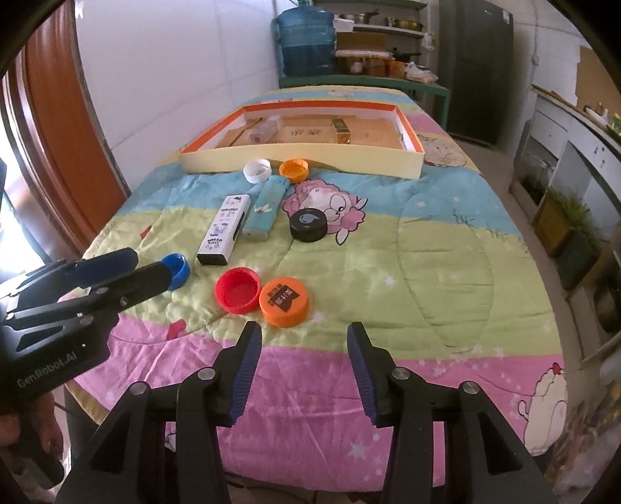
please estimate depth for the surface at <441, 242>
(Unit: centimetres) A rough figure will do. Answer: Approximately 17cm.
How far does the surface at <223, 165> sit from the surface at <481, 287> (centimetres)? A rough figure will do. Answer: approx 30cm
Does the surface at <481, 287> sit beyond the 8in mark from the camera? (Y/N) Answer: N
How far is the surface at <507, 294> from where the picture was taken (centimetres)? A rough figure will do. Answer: 14cm.
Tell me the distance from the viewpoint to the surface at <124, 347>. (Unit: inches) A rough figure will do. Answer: The depth is 5in.
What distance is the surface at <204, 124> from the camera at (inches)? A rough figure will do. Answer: Somewhere near 18in.
